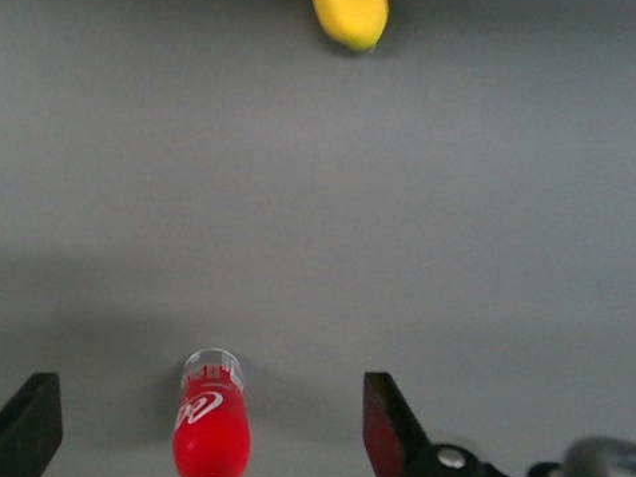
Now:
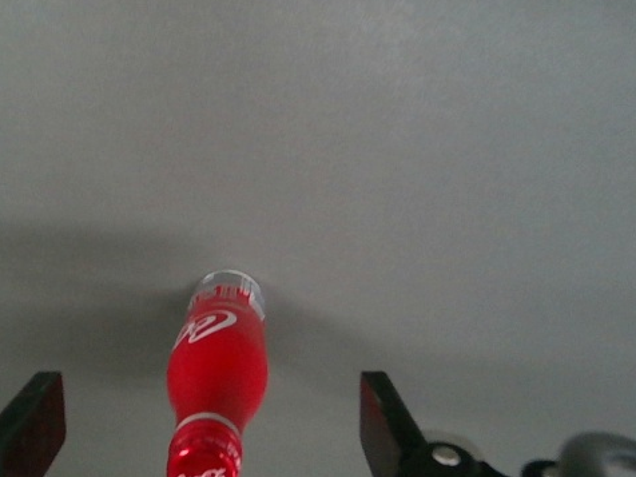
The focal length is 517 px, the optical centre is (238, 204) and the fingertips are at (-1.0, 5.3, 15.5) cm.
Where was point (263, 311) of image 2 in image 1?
[242, 382]
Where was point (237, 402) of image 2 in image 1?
[229, 469]
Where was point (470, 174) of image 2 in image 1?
[396, 253]
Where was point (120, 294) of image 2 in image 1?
[123, 376]
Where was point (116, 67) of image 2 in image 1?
[107, 192]
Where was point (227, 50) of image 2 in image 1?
[196, 172]
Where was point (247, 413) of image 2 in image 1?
[238, 475]
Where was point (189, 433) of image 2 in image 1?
out of view
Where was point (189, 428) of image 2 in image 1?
out of view
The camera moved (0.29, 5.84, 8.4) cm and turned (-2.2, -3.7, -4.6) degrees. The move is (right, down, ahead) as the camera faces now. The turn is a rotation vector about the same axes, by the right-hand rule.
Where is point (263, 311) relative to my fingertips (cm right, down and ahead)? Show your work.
In image 1: (242, 382)
Lens distortion: small
Corrected for the turn = (242, 382) rotated by (2.2, 3.7, 4.6) degrees = (262, 361)
Parallax in y = 361 − 311 = 50 px
Pixels from centre = 361 − 204 = 157 px
Depth = (focal length × move down − pixels from centre × move ahead) / parallax = (517 × 5.84 − 157 × 8.4) / 50 = (3019.28 − 1318.8) / 50 = 1700.48 / 50 = 34.0 cm
Right of the camera = (x − centre x) × depth / focal length = (263 − 238) × 34.0 / 517 = 1.6 cm
Down from the camera = (y − centre y) × depth / focal length = (311 − 204) × 34.0 / 517 = 7.0 cm
From the fingertips = (right, down, depth) − fingertips = (1.6, 7.0, 34.0) − (-1.0, 5.3, 15.5) = (2.6, 1.7, 18.5) cm
Between the fingers? no
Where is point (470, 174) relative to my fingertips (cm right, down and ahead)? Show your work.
In image 1: (396, 253)
Lens distortion: small
Corrected for the turn = (396, 253) rotated by (2.2, 3.7, 4.6) degrees = (429, 248)
Parallax in y = 248 − 174 = 74 px
Pixels from centre = 248 − 204 = 44 px
Depth = (focal length × move down − pixels from centre × move ahead) / parallax = (517 × 5.84 − 44 × 8.4) / 74 = (3019.28 − 369.6) / 74 = 2649.68 / 74 = 35.8 cm
Right of the camera = (x − centre x) × depth / focal length = (470 − 238) × 35.8 / 517 = 16.1 cm
Down from the camera = (y − centre y) × depth / focal length = (174 − 204) × 35.8 / 517 = -2.1 cm
From the fingertips = (right, down, depth) − fingertips = (16.1, -2.1, 35.8) − (-1.0, 5.3, 15.5) = (17.1, -7.4, 20.3) cm
Between the fingers? no
